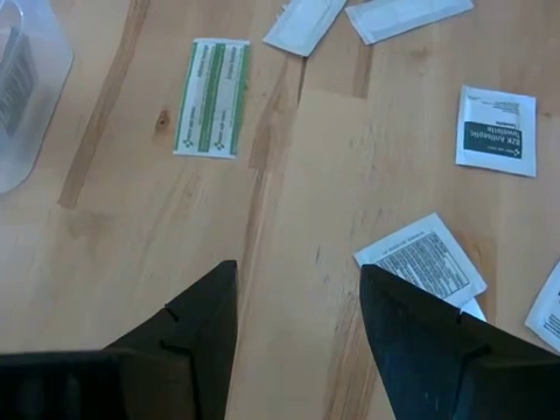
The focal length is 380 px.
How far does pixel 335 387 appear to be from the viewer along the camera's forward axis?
19.6 cm

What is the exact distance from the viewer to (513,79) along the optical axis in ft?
0.848

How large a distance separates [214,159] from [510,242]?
18.3cm

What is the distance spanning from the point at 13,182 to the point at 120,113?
7.7 cm

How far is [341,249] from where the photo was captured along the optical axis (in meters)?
0.219

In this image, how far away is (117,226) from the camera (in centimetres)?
21.9

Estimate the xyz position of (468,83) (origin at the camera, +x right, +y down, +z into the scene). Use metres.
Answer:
(0.126, -0.085, 0.256)

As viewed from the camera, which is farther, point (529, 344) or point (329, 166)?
point (329, 166)

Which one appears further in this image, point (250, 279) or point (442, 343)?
point (250, 279)

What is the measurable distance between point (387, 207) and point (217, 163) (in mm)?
107

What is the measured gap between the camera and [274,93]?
250 millimetres

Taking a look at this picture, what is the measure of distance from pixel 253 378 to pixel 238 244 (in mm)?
73

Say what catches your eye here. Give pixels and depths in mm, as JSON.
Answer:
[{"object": "greenish strip", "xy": [212, 79], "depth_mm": 252}, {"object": "square packet", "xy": [424, 257], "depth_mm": 216}]

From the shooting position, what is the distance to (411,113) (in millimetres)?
248

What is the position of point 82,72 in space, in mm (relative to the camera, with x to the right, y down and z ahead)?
(-134, -93, 252)

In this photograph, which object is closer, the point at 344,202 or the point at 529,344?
the point at 529,344

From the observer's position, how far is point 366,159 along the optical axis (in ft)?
0.777

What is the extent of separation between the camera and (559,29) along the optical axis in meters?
0.272
